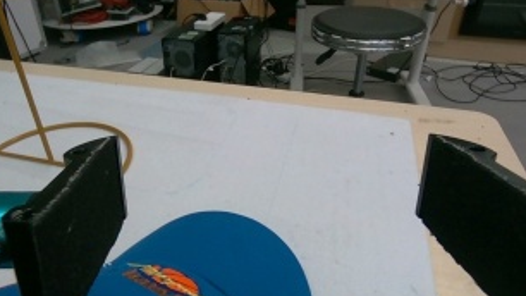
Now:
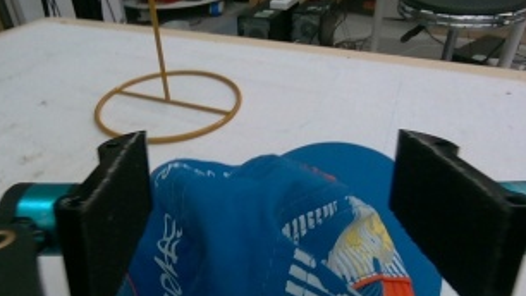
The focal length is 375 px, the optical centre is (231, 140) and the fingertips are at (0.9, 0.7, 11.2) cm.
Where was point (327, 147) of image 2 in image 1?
[204, 219]
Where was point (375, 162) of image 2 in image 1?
[250, 234]
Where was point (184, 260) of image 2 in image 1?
out of view
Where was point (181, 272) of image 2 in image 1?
out of view
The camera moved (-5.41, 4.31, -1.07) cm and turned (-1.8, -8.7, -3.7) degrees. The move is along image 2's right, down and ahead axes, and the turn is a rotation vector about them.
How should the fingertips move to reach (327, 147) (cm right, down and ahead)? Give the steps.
Same point in image 1: (204, 219)
Lens distortion: small
Corrected for the turn = (204, 219) rotated by (1.8, 8.7, 3.7) degrees = (256, 207)
Disparity in x = 256 - 327 = -71 px
Pixels from centre = 256 - 231 = 25 px
Depth = (focal length × move right - pixels from centre × move ahead) / disparity = (375 × (-5.41) - 25 × (-1.07)) / (-71) = (-2028.75 - (-26.75)) / (-71) = -2002 / (-71) = 28.2 cm
Right of the camera = (x - centre x) × depth / focal length = (327 - 231) × 28.2 / 375 = 7.2 cm
Down from the camera = (y - centre y) × depth / focal length = (147 - 140) × 28.2 / 375 = 0.5 cm
From the fingertips = (right, down, depth) - fingertips = (7.2, 0.5, 28.2) - (0.9, 0.7, 11.2) = (6.3, -0.2, 17.0) cm
Would closing now pinch that exact spot? no
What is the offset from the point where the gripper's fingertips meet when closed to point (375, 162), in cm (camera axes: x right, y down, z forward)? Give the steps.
Same point in image 1: (250, 234)
Lens distortion: small
Corrected for the turn = (250, 234) rotated by (1.8, 8.7, 3.7) degrees = (302, 226)
Disparity in x = 302 - 375 = -73 px
Pixels from centre = 302 - 231 = 71 px
Depth = (focal length × move right - pixels from centre × move ahead) / disparity = (375 × (-5.41) - 71 × (-1.07)) / (-73) = (-2028.75 - (-75.97)) / (-73) = -1952.78 / (-73) = 26.8 cm
Right of the camera = (x - centre x) × depth / focal length = (375 - 231) × 26.8 / 375 = 10.3 cm
Down from the camera = (y - centre y) × depth / focal length = (162 - 140) × 26.8 / 375 = 1.6 cm
From the fingertips = (right, down, depth) - fingertips = (10.3, 1.6, 26.8) - (0.9, 0.7, 11.2) = (9.4, 0.9, 15.6) cm
Would closing now pinch that exact spot? no
